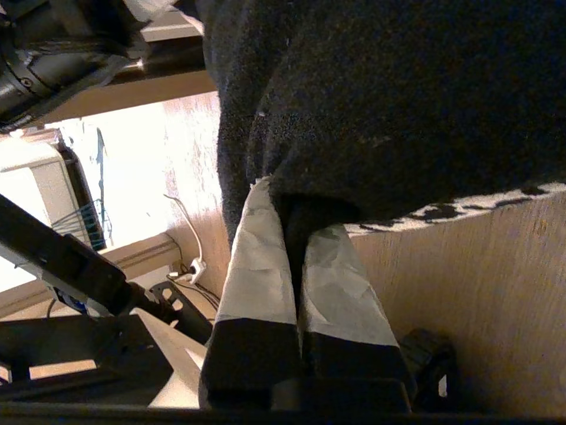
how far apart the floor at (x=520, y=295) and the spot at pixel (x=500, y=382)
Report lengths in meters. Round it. Around 0.17m
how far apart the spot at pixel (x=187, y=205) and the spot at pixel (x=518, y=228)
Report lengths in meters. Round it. Around 1.25m
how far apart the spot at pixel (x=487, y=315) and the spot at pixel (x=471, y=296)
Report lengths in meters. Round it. Around 0.04m
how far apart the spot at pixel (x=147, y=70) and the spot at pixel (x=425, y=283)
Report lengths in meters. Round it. Around 0.64m
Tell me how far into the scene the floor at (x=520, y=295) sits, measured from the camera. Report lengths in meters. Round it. Around 0.57m
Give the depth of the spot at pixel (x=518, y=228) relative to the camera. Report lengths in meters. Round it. Around 0.54m
